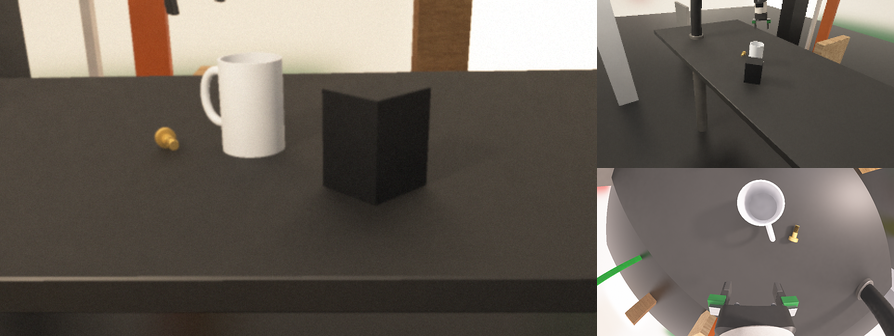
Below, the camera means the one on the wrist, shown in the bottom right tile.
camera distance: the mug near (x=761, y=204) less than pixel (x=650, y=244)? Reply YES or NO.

YES.

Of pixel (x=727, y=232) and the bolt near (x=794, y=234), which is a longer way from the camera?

Pixel (x=727, y=232).

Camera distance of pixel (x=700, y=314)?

174.6 centimetres.

